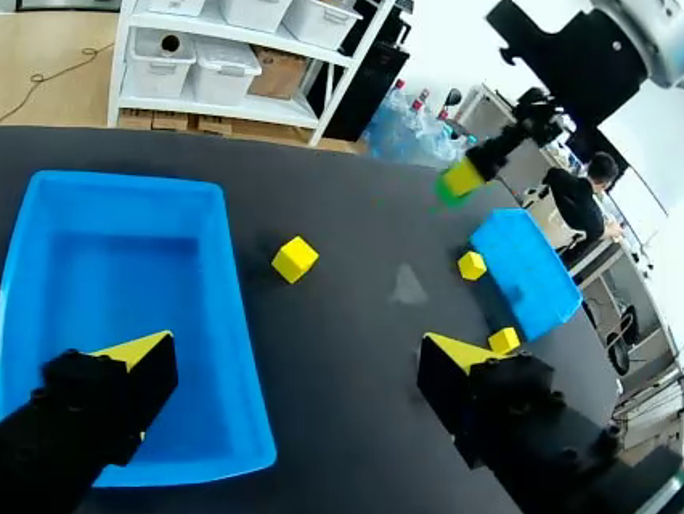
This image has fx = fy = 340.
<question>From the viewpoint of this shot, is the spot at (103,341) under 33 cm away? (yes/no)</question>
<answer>yes</answer>
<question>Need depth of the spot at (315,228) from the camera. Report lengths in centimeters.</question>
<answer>41 cm</answer>
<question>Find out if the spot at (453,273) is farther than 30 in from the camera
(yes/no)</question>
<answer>no</answer>
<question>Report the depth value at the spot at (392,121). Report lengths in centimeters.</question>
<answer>189 cm</answer>
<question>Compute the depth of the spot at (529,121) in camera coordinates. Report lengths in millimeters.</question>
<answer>170 mm</answer>
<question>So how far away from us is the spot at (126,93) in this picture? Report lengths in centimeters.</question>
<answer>115 cm</answer>
